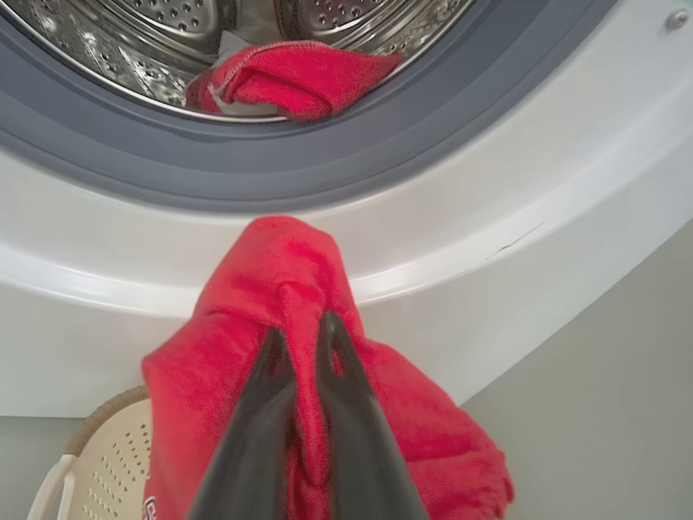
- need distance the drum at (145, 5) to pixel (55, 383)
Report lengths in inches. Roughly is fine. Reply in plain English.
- It comes to 17 inches.
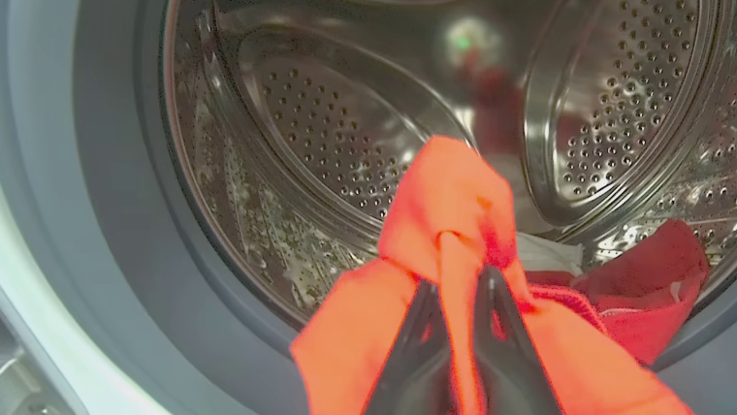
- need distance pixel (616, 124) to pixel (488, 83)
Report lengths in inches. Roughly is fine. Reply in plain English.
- It comes to 6 inches.
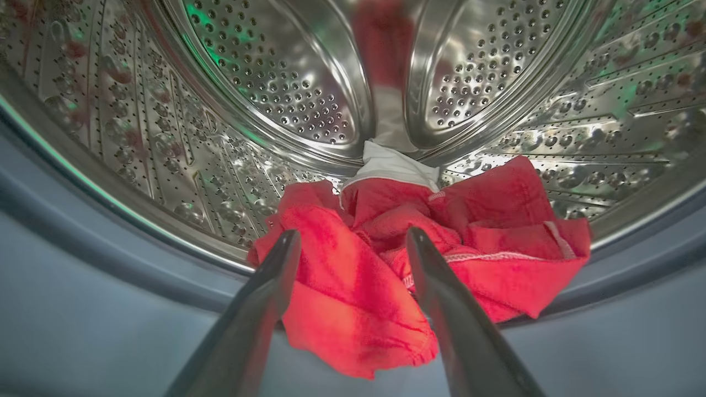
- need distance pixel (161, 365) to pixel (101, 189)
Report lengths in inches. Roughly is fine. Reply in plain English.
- It comes to 4 inches.
